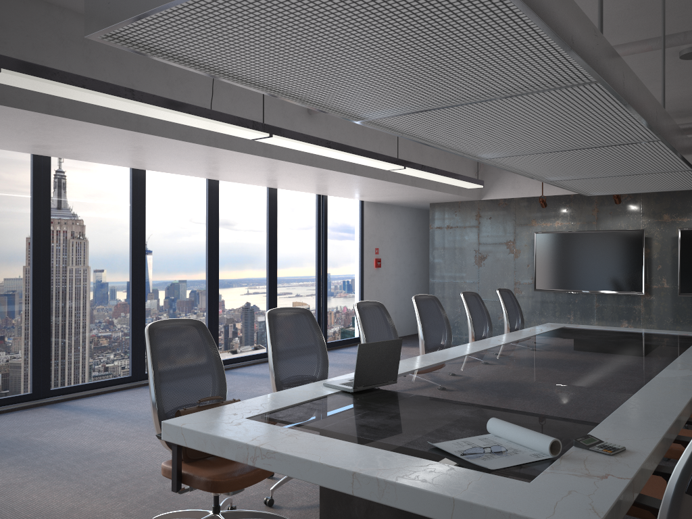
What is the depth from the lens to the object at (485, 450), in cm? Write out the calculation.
Edge pixels: (462, 452), (507, 449)
Real span across the line of sight ≈ 17.1 cm
Span in the image = √((507 - 462)² + (452 - 449)²) = 45 px
Focal length ≈ 600 px
Depth = focal length · real span / span in the image = 600 · 17.1 / 45 = 228.0 cm
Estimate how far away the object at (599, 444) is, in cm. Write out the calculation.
Edge pixels: (576, 438), (623, 451)
Real span across the line of sight ≈ 19.1 cm
Span in the image = √((623 - 576)² + (451 - 438)²) = 49 px
Depth = focal length · real span / span in the image = 600 · 19.1 / 49 = 233.9 cm
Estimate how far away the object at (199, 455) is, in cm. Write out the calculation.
Edge pixels: (176, 412), (240, 400)
Real span across the line of sight ≈ 34.5 cm
Span in the image = √((240 - 176)² + (412 - 400)²) = 65 px
Depth = focal length · real span / span in the image = 600 · 34.5 / 65 = 318.5 cm
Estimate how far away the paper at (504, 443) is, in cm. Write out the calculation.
Edge pixels: (430, 442), (561, 447)
Real span across the line of sight ≈ 51.7 cm
Span in the image = √((561 - 430)² + (447 - 442)²) = 131 px
Depth = focal length · real span / span in the image = 600 · 51.7 / 131 = 236.8 cm
